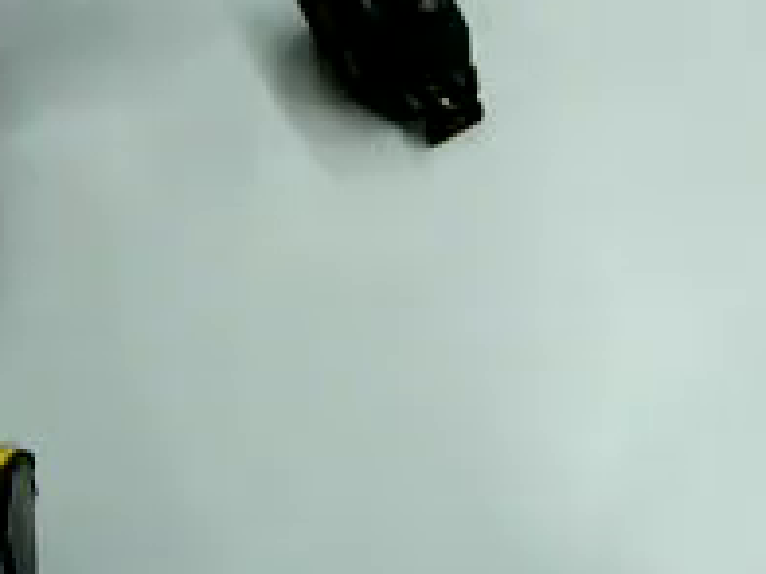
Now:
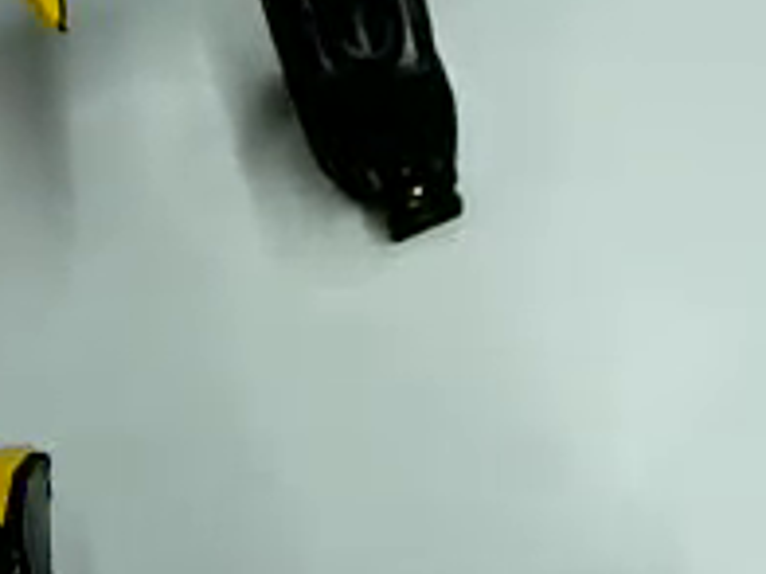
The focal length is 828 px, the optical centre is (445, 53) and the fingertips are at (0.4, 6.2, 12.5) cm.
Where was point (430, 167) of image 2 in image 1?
[453, 81]
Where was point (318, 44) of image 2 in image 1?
out of view
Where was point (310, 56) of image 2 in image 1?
out of view
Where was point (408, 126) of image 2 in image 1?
[431, 54]
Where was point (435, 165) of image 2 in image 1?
[457, 79]
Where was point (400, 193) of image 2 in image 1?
[432, 105]
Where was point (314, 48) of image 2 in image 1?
out of view
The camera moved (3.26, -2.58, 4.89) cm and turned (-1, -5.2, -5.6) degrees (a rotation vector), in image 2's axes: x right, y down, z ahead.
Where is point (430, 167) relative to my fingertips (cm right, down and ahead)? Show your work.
Same point in image 1: (453, 81)
Lens distortion: small
Corrected for the turn = (453, 81) rotated by (1, 5.2, 5.6) degrees = (526, 71)
Disparity in x = 526 - 430 = 96 px
Pixels from centre = 526 - 445 = 81 px
Depth = (focal length * move right - pixels from centre * move ahead) / disparity = (828 * 3.26 - 81 * 4.89) / 96 = (2699.28 - 396.09) / 96 = 2303.19 / 96 = 24.0 cm
Right of the camera = (x - centre x) * depth / focal length = (430 - 445) * 24.0 / 828 = -0.4 cm
Down from the camera = (y - centre y) * depth / focal length = (167 - 53) * 24.0 / 828 = 3.3 cm
Offset = (right, down, depth) - fingertips = (-0.4, 3.3, 24.0) - (0.4, 6.2, 12.5) = (-0.8, -2.9, 11.5) cm
Between the fingers? no
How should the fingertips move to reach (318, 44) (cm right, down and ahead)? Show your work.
Same point in image 1: out of view, so can't triangulate
Estimated depth ~ 22.7 cm
Right of the camera = (x - centre x) * depth / focal length = (318 - 445) * 22.7 / 828 = -3.5 cm
Down from the camera = (y - centre y) * depth / focal length = (44 - 53) * 22.7 / 828 = -0.2 cm
Offset = (right, down, depth) - fingertips = (-3.5, -0.2, 22.7) - (0.4, 6.2, 12.5) = (-3.9, -6.4, 10.2) cm
Between the fingers? no
